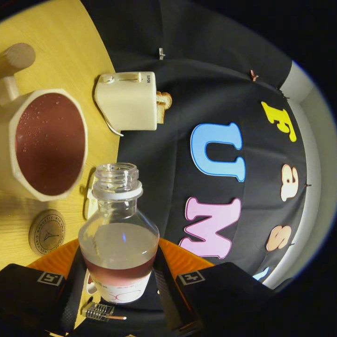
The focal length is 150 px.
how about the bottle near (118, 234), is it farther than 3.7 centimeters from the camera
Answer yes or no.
yes
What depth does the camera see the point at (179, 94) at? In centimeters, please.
75.5 centimeters, roughly.
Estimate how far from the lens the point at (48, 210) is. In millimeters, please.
It's 161 millimeters away.
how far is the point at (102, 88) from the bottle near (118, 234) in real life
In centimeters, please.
Approximately 37.0 centimeters.
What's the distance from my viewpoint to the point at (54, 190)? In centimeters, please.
Around 7.1 centimeters.
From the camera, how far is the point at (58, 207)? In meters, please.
The camera is 0.189 meters from the point at (58, 207).
